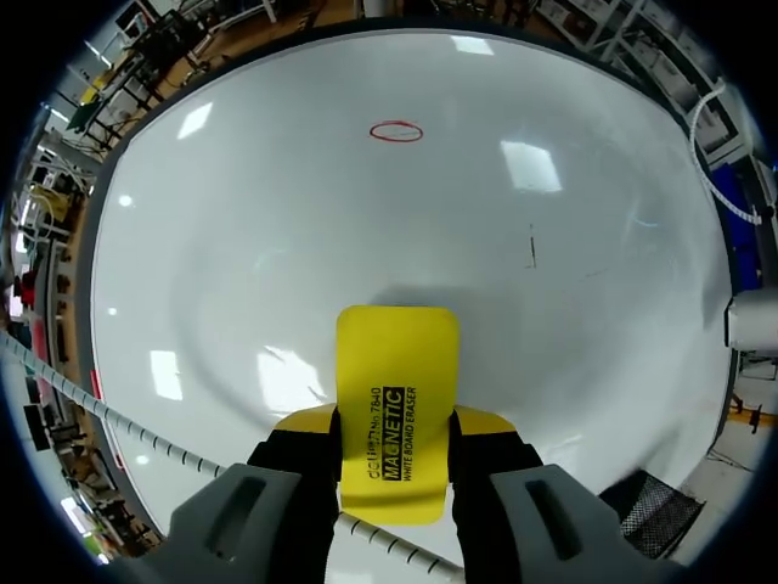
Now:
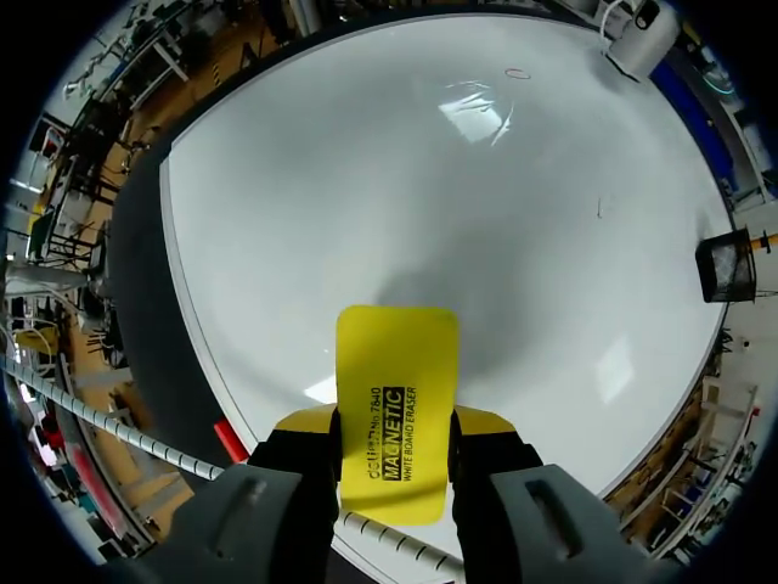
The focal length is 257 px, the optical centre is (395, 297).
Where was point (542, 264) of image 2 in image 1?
[227, 419]
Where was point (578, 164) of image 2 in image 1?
hidden
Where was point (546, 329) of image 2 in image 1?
[221, 464]
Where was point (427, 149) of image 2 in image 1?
[188, 252]
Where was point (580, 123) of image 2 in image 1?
[454, 245]
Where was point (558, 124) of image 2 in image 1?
[383, 243]
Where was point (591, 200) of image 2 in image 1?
hidden
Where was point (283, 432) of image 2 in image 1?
on the gripper
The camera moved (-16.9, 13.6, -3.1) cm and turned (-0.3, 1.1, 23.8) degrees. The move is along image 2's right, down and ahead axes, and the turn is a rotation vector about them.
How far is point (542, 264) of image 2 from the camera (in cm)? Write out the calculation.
In image 1: (227, 419)
Lens distortion: too large to triangulate
Depth by eye ≈ 15.3 cm
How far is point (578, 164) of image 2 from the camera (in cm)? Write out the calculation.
In image 1: hidden, so can't triangulate
Depth by eye ≈ 15.6 cm
